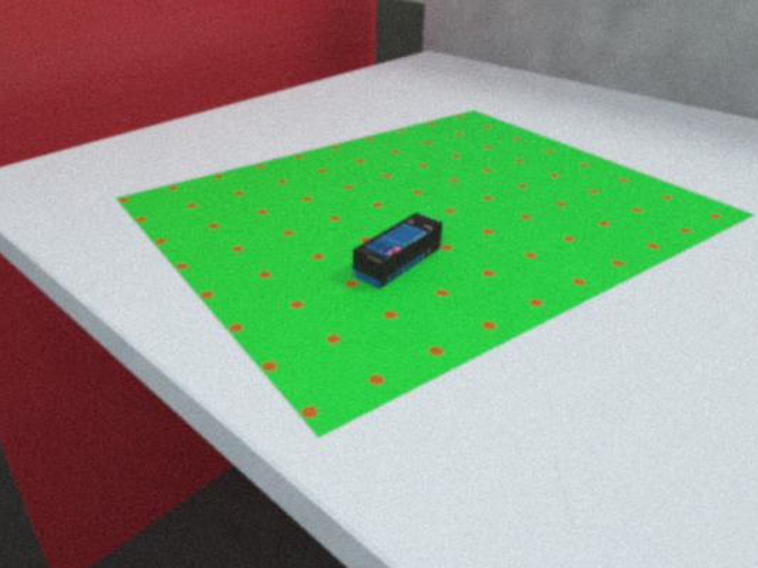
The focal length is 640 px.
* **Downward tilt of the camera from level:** 34°
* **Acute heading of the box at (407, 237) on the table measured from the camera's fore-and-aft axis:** 38°
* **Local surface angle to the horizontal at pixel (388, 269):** 90°
